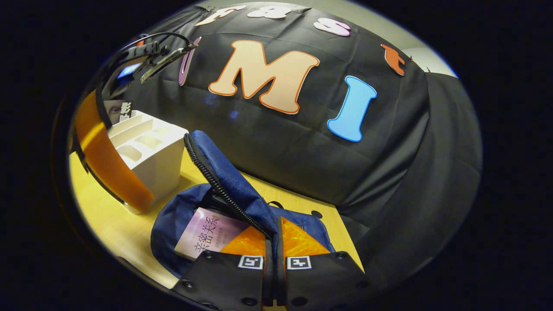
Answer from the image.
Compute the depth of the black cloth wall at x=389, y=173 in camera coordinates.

50.6 centimeters

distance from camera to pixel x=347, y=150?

49.6 centimeters

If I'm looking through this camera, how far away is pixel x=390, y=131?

44.9 centimeters

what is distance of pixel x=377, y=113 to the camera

43.3 centimeters

